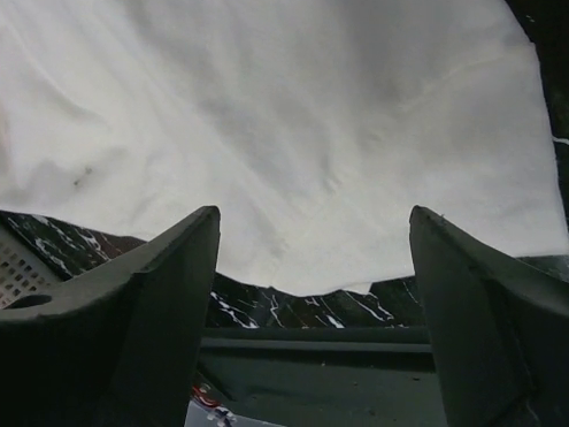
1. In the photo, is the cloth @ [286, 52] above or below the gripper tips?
Above.
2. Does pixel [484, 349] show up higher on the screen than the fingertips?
No.
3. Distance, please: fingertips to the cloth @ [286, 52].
About 2.3 inches.
